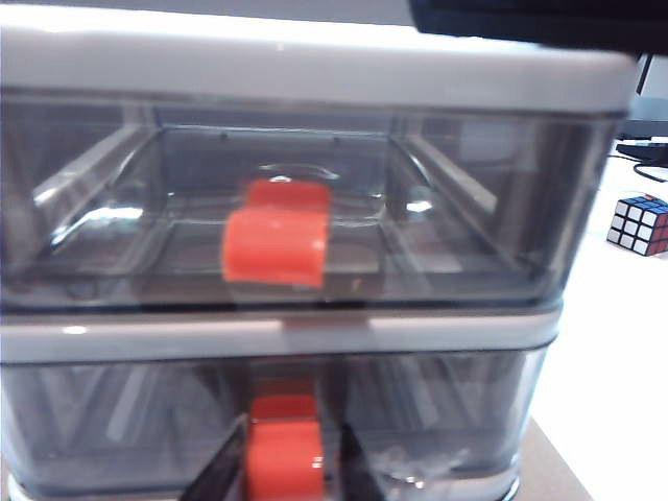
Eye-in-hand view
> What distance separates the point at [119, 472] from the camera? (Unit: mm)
I'd say 108 mm.
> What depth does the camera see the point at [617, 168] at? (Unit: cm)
The camera is 103.8 cm from the point at [617, 168].
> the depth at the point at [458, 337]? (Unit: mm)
Roughly 100 mm from the viewpoint.
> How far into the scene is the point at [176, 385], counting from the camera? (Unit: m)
That's 0.097 m.
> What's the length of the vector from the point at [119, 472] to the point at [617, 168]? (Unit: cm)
115.7 cm
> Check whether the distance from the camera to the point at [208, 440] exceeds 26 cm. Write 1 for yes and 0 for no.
0
